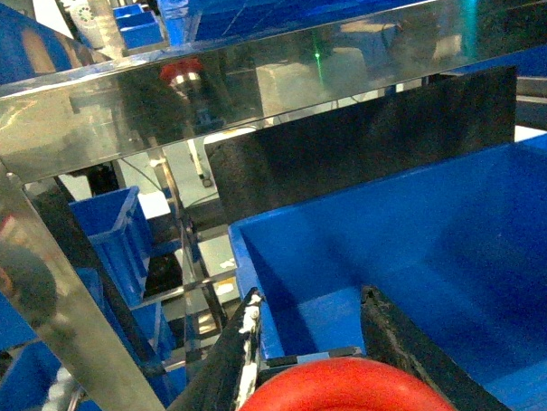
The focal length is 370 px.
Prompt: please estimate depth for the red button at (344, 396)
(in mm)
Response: 61 mm

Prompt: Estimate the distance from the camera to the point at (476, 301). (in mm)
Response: 503 mm

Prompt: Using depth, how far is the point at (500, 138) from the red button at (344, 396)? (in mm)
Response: 623 mm

